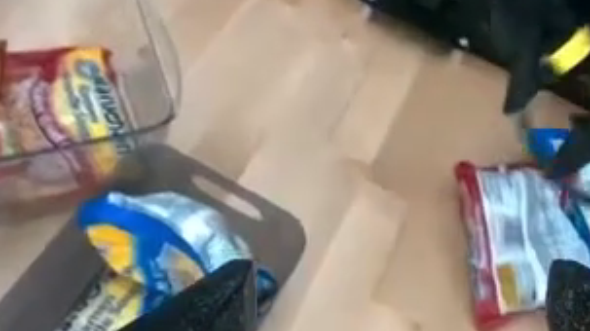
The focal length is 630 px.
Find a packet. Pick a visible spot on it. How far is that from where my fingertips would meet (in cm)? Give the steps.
Where the fingertips would meet: at (398, 283), depth ≈ 11.0 cm
Packet: at (518, 226), depth ≈ 53.5 cm
Ahead = object depth - fingertip depth = 53.5 - 11.0 = 42.5 cm
Right of the fingertips ≈ 14.1 cm
Down from the fingertips ≈ 2.6 cm
Straight-line distance = sqrt(ahead^2 + right^2 + down^2) = sqrt(42.5^2 + 14.1^2 + 2.6^2) = 44.9 cm
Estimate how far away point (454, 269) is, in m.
0.537
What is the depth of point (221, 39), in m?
0.608
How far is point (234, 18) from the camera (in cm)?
62.6
